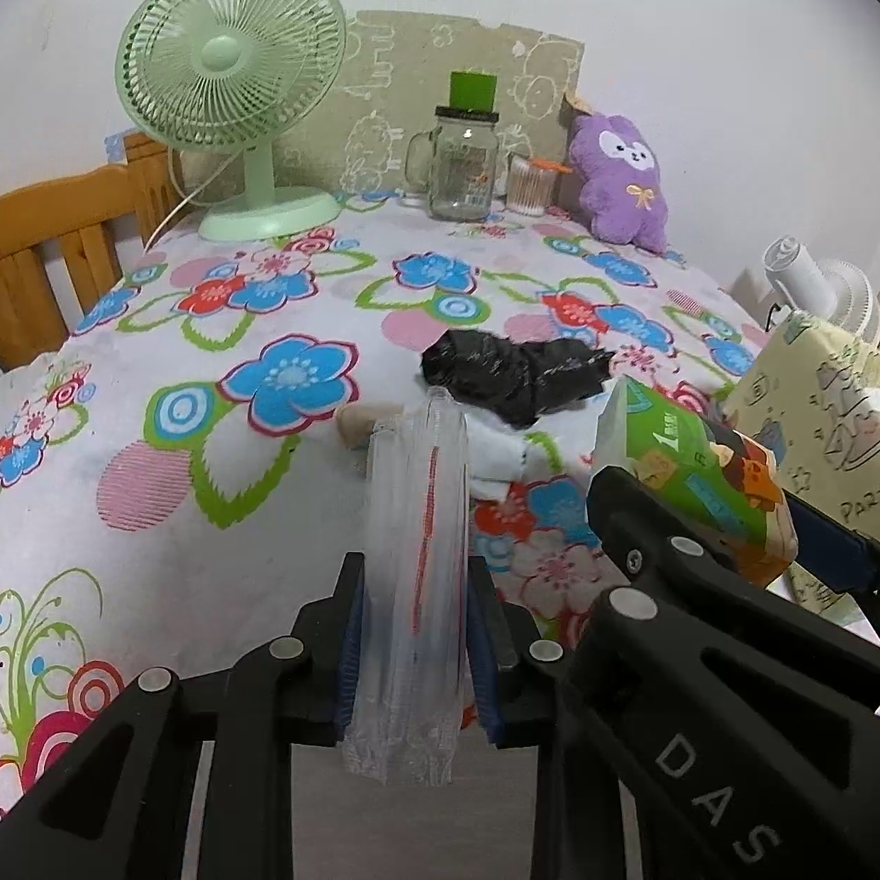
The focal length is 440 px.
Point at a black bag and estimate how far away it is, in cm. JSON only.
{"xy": [518, 382], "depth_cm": 21.9}
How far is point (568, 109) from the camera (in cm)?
44.9
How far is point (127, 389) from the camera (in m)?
0.235
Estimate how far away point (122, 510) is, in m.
0.177
